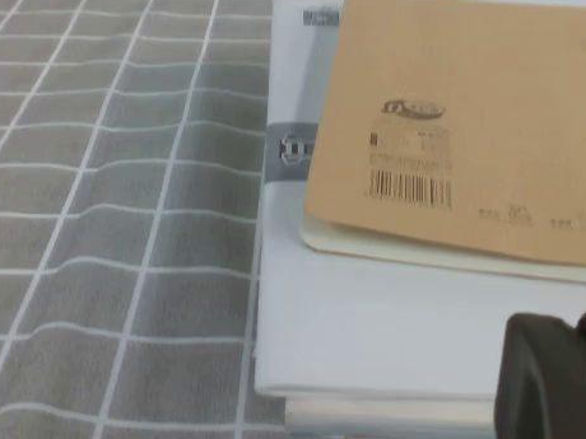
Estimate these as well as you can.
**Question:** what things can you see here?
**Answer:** a brown notebook, white books, a checked cloth, part of a dark gripper

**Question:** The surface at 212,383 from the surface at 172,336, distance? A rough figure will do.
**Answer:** About 29 millimeters.

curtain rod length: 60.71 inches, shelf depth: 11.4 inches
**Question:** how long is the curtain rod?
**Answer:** the curtain rod is 60.71 inches long.

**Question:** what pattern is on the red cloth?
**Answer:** the cloth is grey, with a white grid

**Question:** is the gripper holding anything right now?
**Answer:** nothing that can be seen

